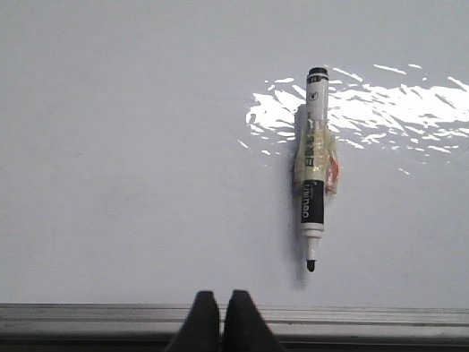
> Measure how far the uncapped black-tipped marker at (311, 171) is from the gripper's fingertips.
About 0.180 m from the uncapped black-tipped marker at (311, 171).
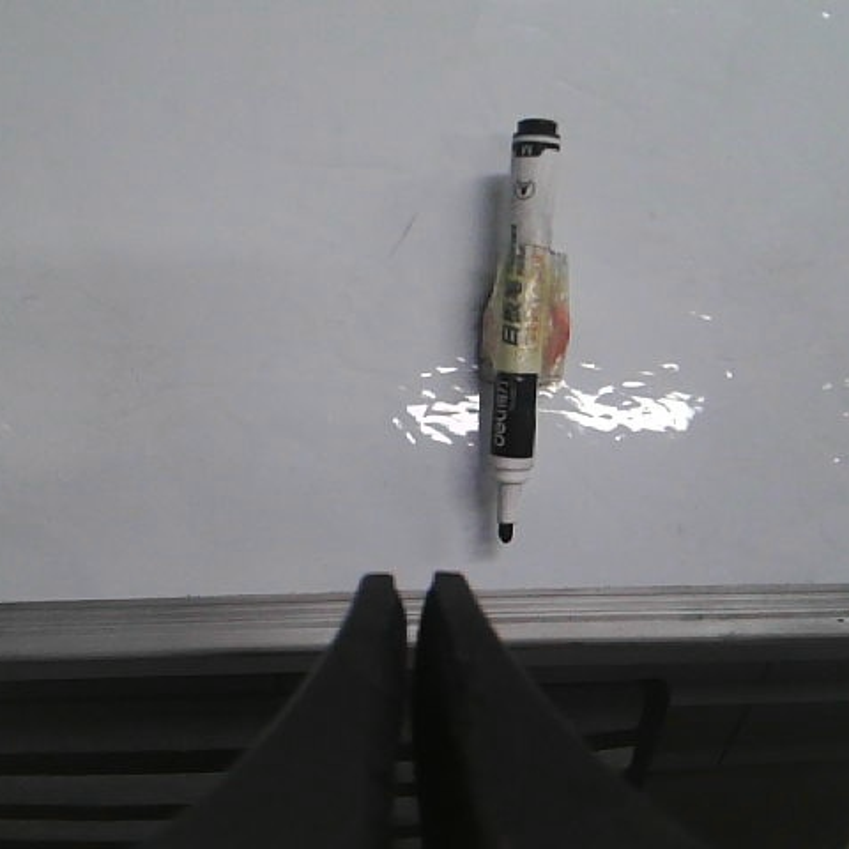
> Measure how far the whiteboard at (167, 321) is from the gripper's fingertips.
About 0.201 m from the whiteboard at (167, 321).
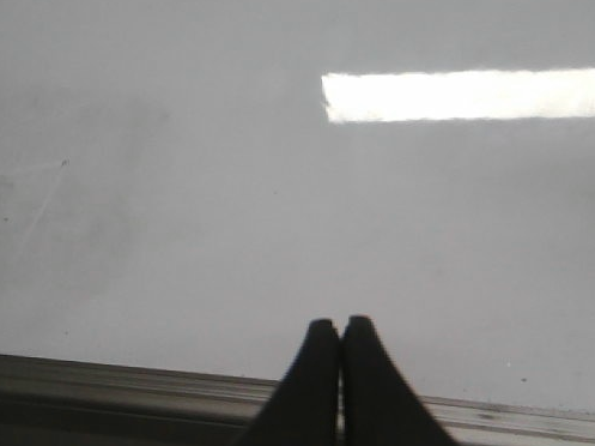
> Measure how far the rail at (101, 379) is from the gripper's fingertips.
About 0.210 m from the rail at (101, 379).
